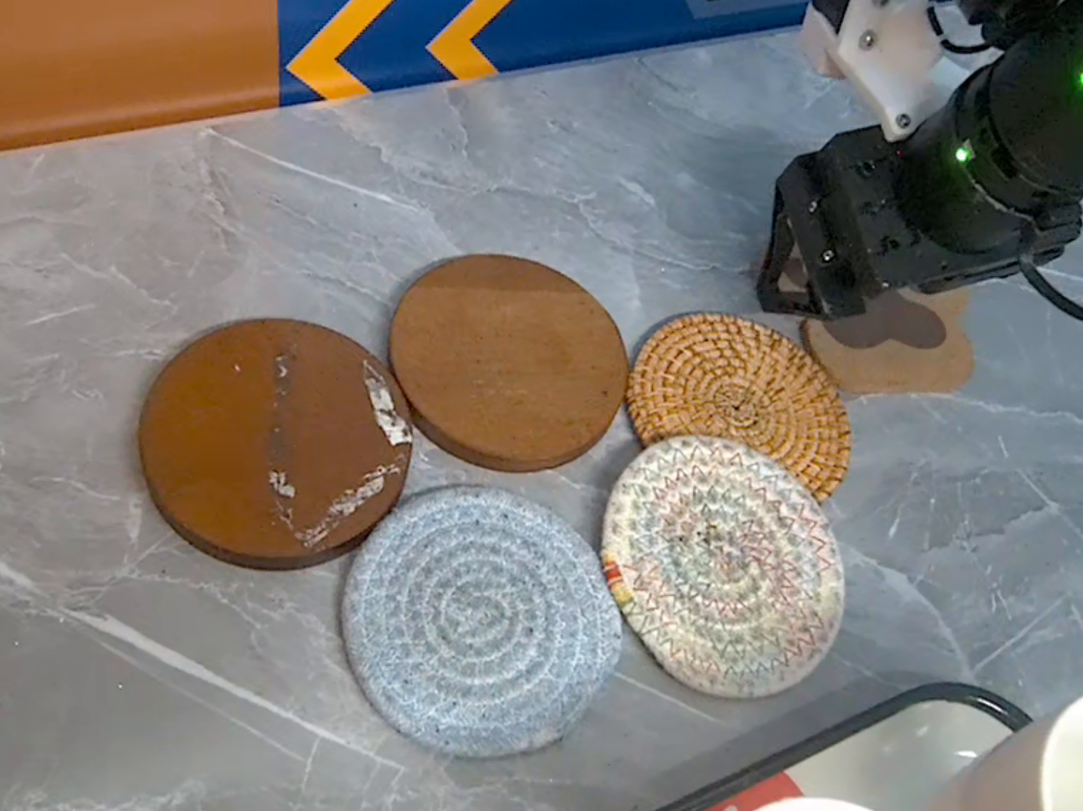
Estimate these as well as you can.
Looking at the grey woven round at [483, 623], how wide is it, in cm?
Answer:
around 10 centimeters
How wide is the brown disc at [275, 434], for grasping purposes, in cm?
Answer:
around 11 centimeters
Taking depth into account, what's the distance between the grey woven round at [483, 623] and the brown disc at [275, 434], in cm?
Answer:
around 11 centimeters
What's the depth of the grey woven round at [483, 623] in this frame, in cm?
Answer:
around 37 centimeters
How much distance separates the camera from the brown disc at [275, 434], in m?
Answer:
around 0.39 meters
